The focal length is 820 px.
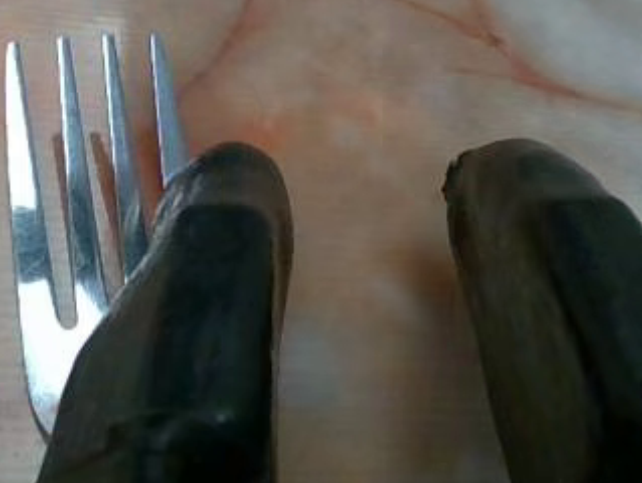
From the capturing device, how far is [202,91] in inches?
4.65

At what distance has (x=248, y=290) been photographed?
78mm

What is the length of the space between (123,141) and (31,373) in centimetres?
3.4

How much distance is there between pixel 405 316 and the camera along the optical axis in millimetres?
112

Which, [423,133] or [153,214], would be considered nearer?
[153,214]

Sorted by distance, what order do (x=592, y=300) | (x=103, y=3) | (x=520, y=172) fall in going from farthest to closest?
1. (x=103, y=3)
2. (x=520, y=172)
3. (x=592, y=300)

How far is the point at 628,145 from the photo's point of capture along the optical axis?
0.464 feet

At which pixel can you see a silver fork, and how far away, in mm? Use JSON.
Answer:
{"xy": [33, 240], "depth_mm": 100}

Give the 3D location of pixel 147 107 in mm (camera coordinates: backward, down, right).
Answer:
(-114, -19, -25)

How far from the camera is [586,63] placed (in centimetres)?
14.7

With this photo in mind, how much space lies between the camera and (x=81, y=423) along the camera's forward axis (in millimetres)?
71

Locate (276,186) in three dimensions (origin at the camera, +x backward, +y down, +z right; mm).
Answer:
(-102, -7, -6)

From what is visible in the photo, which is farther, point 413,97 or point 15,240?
point 413,97

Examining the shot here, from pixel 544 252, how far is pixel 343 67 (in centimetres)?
6.3

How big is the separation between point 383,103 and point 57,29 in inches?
2.02

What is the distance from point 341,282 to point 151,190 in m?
0.028

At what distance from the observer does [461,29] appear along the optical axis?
0.464 ft

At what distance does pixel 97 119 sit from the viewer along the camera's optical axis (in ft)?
0.362
